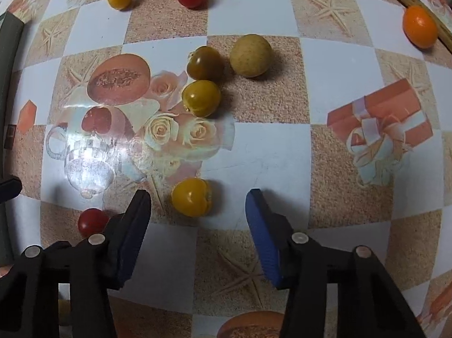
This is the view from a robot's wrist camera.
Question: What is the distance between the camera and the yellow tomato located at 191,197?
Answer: Around 0.115 metres.

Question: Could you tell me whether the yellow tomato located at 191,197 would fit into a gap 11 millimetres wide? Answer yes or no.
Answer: No.

